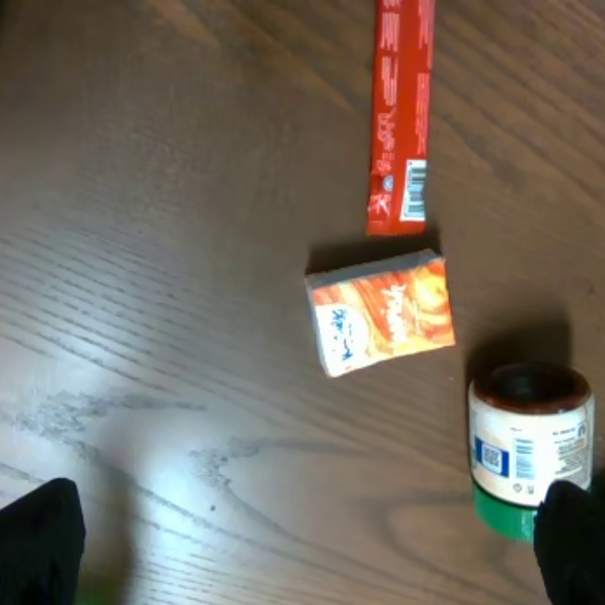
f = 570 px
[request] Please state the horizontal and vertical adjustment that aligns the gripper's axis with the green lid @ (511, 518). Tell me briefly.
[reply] 11.7 centimetres right and 17.2 centimetres down, roughly.
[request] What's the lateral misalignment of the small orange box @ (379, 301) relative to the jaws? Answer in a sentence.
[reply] It's 3.9 centimetres right.
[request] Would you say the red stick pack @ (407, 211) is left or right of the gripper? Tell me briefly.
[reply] The red stick pack? right.
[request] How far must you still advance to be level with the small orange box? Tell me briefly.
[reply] 19.5 centimetres ahead.
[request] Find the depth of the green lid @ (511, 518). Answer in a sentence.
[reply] It's 31.8 centimetres away.
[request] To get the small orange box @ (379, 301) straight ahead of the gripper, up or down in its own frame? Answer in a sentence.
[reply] It's down in the gripper's frame.
